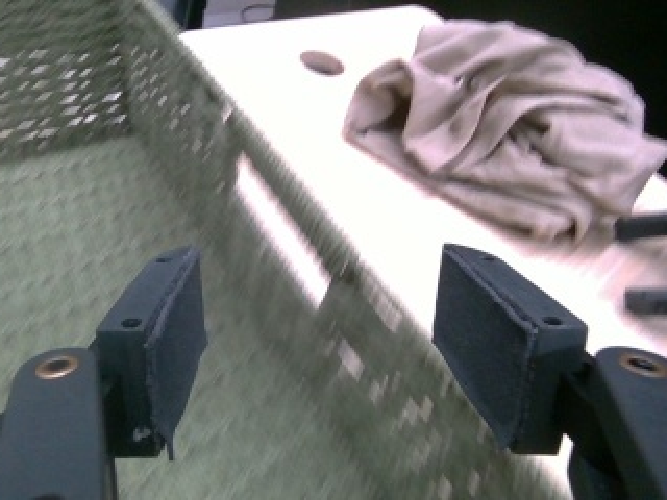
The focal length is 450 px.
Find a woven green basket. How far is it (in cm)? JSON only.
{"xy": [36, 155], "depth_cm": 31.1}
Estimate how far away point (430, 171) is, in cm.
36.1
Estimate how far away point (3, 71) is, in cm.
27.3
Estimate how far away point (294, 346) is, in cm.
23.8
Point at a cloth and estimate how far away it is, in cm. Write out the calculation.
Pixel: (505, 119)
Edges: (404, 60), (636, 196)
Size in pixels = √((636 - 404)² + (196 - 60)²) = 269 px
Actual size ≈ 20.4 cm
Depth = focal length × actual size / size in pixels = 450 × 20.4 / 269 = 34.1 cm
